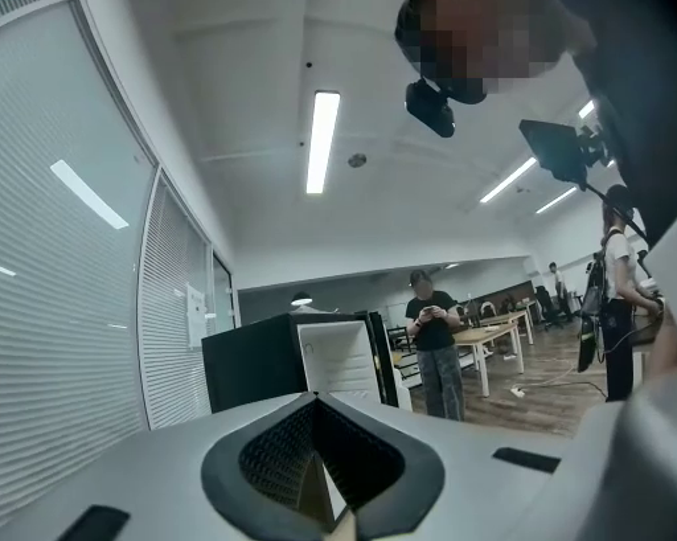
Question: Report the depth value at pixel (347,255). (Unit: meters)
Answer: 3.45 m

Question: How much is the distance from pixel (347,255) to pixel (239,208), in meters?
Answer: 1.98 m

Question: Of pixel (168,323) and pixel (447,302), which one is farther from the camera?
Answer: Pixel (447,302)

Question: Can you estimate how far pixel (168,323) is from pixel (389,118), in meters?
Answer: 3.31 m

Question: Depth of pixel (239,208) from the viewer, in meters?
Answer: 3.07 m

